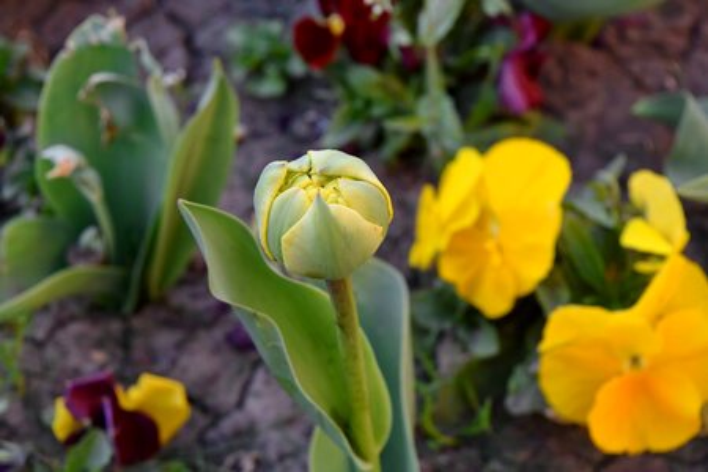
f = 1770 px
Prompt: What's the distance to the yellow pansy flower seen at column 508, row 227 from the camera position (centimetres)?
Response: 69.5

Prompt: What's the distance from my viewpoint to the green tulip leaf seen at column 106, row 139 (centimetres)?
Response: 73.0

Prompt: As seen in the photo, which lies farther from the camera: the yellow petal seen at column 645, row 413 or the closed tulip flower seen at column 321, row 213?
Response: yellow petal

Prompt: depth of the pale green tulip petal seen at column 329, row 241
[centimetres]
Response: 49.1

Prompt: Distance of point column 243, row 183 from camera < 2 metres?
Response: yes

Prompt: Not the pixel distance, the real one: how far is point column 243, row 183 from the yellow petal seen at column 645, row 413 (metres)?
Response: 0.247

